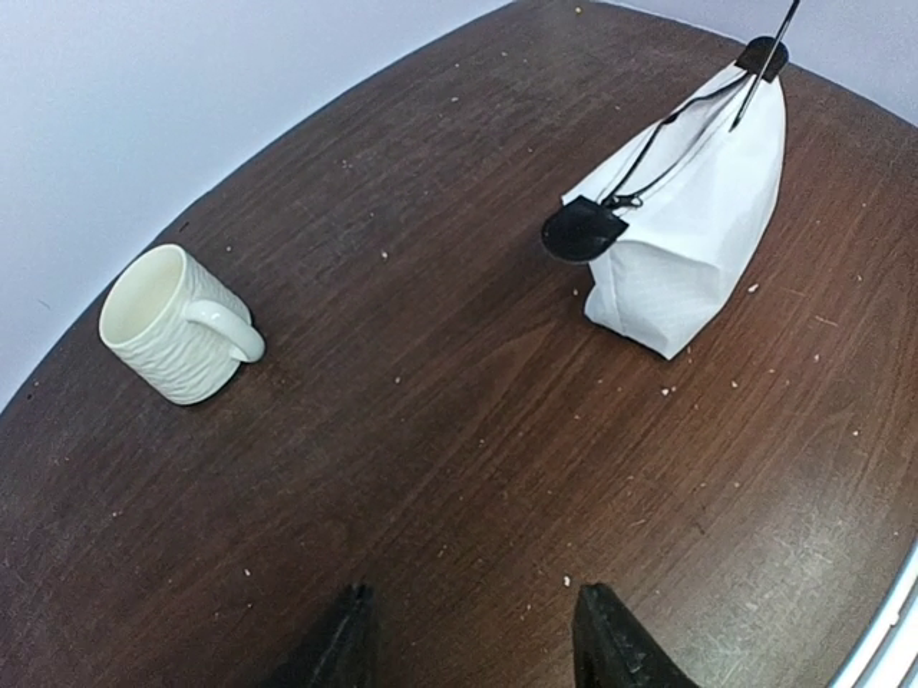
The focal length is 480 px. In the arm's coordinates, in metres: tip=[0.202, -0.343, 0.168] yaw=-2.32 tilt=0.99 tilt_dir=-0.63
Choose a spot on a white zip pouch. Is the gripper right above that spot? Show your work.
White zip pouch: pixel (667, 221)
Going straight down, the gripper lands at: (530, 619)
Offset right in the picture ≈ 0.083 m
Offset up in the picture ≈ 0.166 m
Picture right, in the arm's axes = (cos(yaw), sin(yaw)) = (cos(-2.32), sin(-2.32)) = (-0.681, -0.732)
Picture up, in the arm's axes = (-sin(yaw), cos(yaw)) = (0.732, -0.681)
Move = offset right × picture right + offset up × picture up = 0.083 × (-0.681, -0.732) + 0.166 × (0.732, -0.681) = (0.065, -0.174) m
Target = tip + move = (0.202, -0.343) + (0.065, -0.174) = (0.267, -0.517) m
Distance to move = √(0.065² + (-0.174)²) = 0.186 m
Lined up (within 0.02 m)? 0.186 ≥ 0.02, so no
